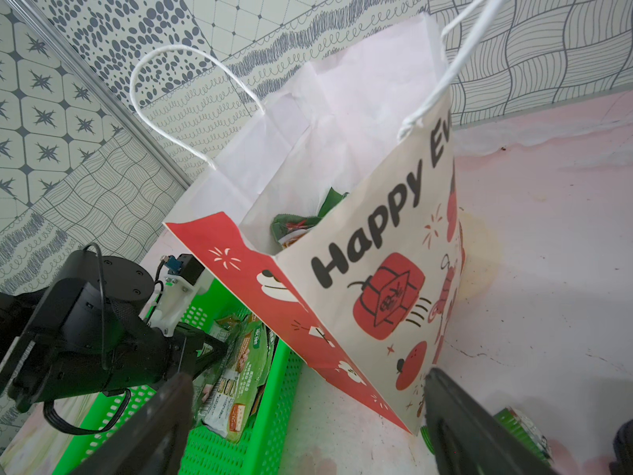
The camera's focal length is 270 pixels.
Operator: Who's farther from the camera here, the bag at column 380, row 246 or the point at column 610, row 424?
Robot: The point at column 610, row 424
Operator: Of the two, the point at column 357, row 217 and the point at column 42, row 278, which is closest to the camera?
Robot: The point at column 357, row 217
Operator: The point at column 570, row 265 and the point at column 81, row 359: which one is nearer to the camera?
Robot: The point at column 81, row 359
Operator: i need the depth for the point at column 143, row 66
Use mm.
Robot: Roughly 626 millimeters
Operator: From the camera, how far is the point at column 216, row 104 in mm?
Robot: Roughly 650 millimeters
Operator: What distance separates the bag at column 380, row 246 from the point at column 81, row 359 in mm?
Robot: Roughly 273 millimeters
